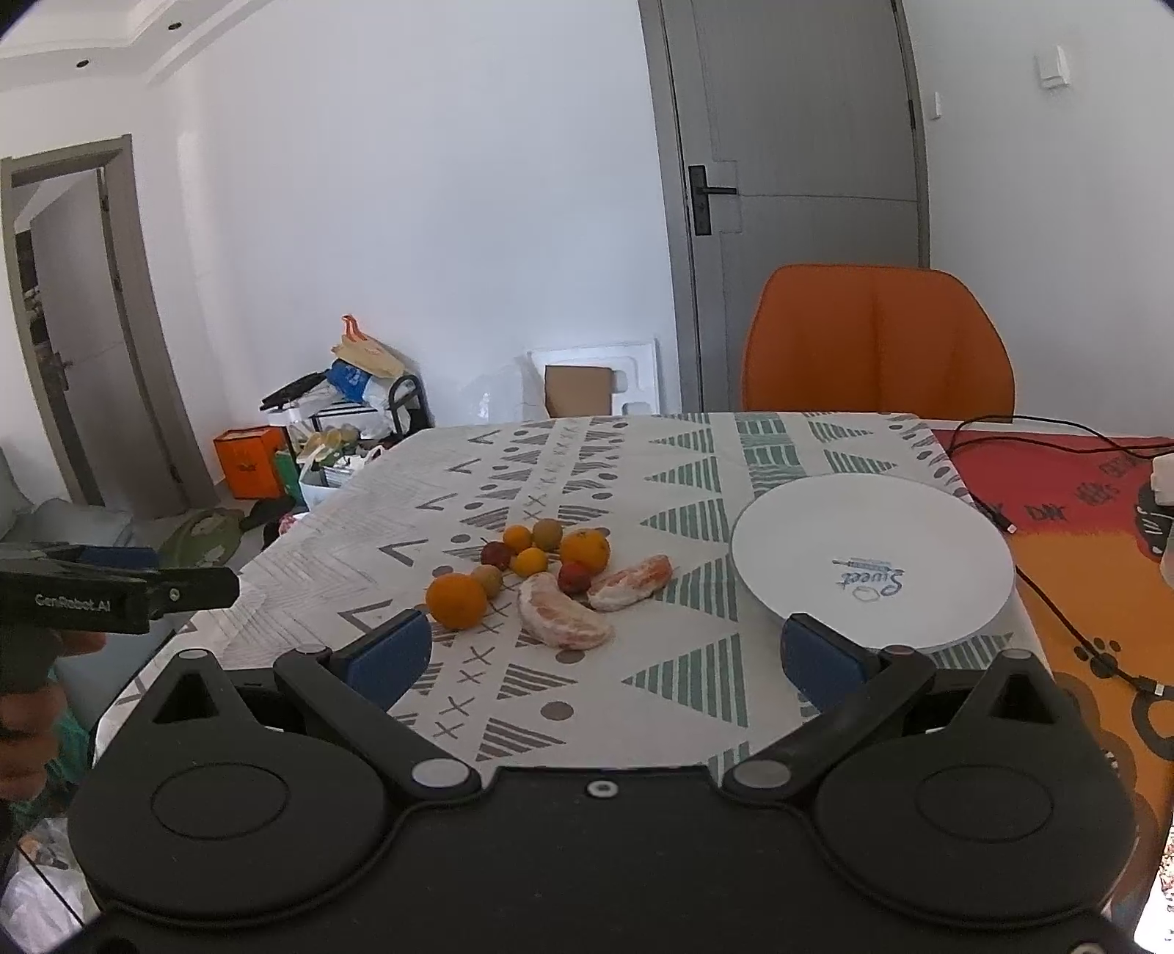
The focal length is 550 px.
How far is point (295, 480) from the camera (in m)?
2.129
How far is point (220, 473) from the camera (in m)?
2.401
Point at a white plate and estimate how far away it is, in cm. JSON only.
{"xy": [890, 561], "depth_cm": 36.9}
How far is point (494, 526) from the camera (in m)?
0.492
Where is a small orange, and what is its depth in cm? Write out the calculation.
Pixel: (454, 597)
Opposite edges: (431, 582), (482, 618)
Size in pixels = sqrt((482 - 431)^2 + (618 - 582)^2) = 62 px
Real size ≈ 4.4 cm
Depth = focal length * real size / size in pixels = 550 * 4.4 / 62 = 39.0 cm
